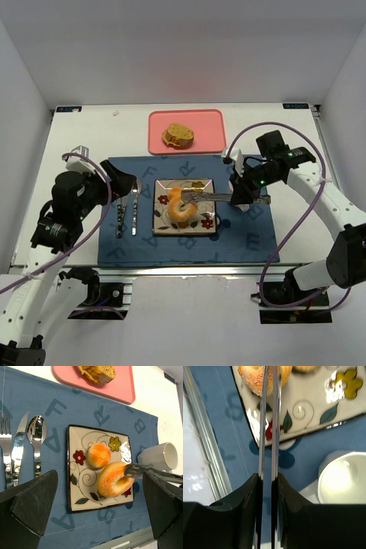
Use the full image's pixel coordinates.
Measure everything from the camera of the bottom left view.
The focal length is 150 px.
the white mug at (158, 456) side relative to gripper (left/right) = right
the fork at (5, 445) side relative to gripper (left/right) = left
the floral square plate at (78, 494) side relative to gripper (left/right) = left
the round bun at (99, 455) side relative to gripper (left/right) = left
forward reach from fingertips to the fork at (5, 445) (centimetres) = 12.4
